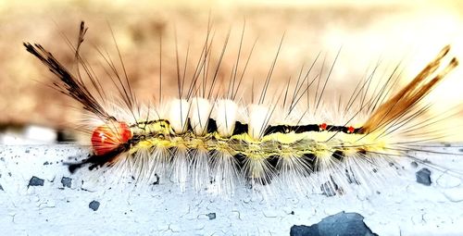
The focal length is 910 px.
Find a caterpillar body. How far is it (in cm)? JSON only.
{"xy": [254, 130], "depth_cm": 8.2}
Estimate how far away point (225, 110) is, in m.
0.084
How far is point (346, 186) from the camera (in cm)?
7.2
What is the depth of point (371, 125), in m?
0.084
